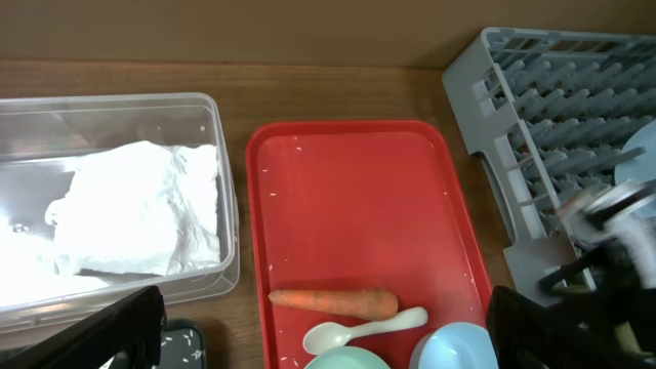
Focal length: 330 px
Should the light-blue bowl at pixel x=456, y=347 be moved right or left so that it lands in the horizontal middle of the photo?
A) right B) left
B)
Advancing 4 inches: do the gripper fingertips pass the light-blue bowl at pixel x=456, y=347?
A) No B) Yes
A)
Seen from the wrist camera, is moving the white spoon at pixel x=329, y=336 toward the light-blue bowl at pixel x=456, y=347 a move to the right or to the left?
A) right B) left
A)
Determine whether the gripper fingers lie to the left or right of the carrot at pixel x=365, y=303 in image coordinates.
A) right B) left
B)
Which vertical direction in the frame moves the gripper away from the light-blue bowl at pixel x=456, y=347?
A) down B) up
B)
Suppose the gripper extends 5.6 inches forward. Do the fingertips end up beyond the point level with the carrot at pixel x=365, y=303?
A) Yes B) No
B)
